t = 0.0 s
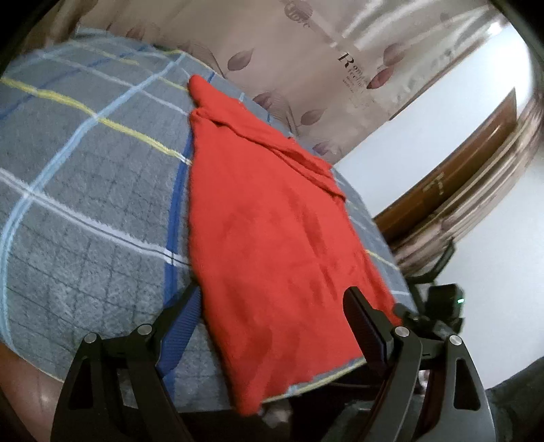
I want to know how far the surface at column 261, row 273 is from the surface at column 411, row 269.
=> ~168.5 cm
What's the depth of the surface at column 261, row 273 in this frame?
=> Looks like 15.9 cm.
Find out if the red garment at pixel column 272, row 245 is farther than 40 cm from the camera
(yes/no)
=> No.
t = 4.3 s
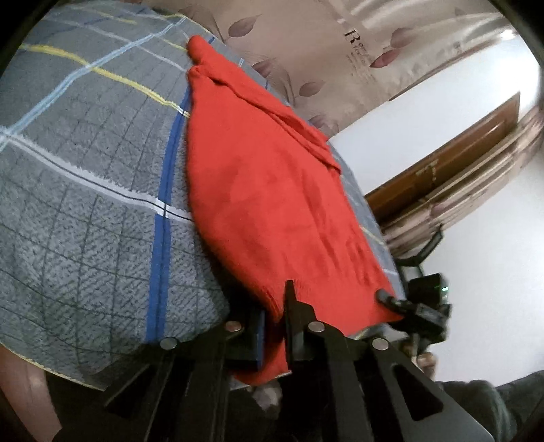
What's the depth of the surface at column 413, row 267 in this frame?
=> The depth is 136.5 cm.
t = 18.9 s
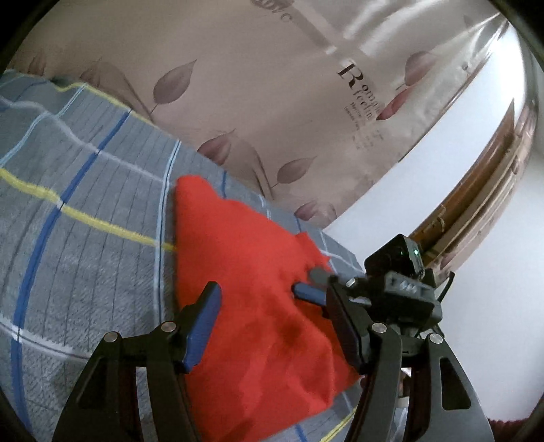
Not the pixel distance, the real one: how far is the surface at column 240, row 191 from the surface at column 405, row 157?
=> I'd say 48.5 cm.
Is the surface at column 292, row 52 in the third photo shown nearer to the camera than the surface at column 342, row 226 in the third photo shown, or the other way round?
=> Closer: the surface at column 292, row 52 in the third photo shown
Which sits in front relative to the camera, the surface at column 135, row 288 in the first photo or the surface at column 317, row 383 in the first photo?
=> The surface at column 135, row 288 in the first photo, it seems.
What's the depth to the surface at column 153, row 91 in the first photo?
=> It's roughly 21.1 cm from the lens.
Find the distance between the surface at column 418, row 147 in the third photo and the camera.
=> The depth is 47.8 cm.
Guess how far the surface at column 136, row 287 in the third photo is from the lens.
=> Roughly 12.9 cm from the viewpoint.
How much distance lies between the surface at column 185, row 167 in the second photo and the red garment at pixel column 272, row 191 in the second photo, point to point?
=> Somewhere around 8.3 cm.
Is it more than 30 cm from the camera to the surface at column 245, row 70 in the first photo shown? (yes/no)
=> Yes.
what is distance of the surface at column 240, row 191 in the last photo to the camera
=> Roughly 38.6 cm.
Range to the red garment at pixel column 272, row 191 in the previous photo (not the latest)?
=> Looks like 18.5 cm.
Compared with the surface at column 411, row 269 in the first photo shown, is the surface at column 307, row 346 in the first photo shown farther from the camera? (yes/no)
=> No.
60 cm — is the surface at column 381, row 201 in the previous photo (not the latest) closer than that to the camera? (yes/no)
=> No.
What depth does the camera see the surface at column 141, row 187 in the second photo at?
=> The depth is 9.1 cm.
